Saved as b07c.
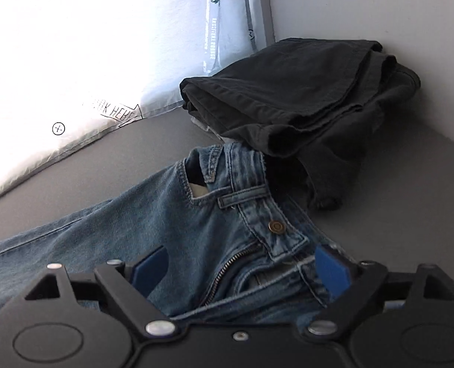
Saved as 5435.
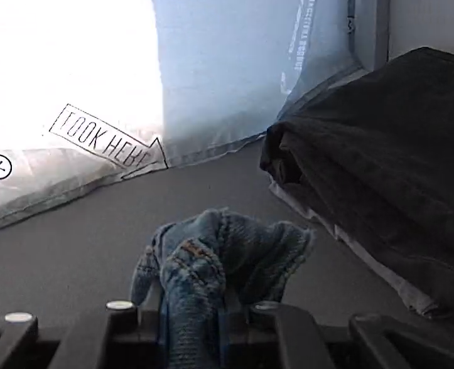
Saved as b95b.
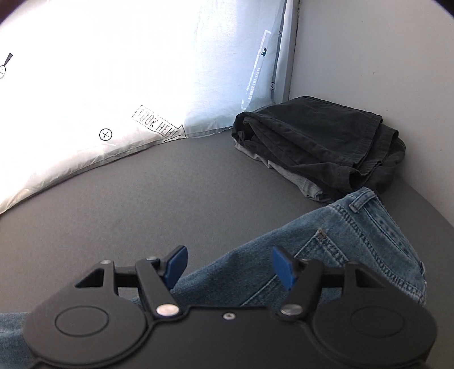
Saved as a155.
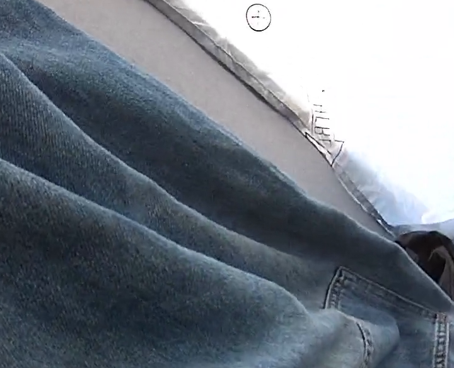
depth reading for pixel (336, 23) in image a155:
46.1cm
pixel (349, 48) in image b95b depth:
34.7cm
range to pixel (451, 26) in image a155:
43.5cm
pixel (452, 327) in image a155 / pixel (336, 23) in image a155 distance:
31.6cm
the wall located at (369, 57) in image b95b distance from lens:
31.6cm
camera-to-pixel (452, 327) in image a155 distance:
32.0cm
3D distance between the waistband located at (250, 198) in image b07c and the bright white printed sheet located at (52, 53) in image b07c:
44.0cm
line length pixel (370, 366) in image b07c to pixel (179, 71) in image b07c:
55.9cm
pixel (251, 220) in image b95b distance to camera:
28.5cm
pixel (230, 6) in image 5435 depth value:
46.0cm
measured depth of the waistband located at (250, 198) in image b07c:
27.7cm
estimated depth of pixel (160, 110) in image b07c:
53.2cm
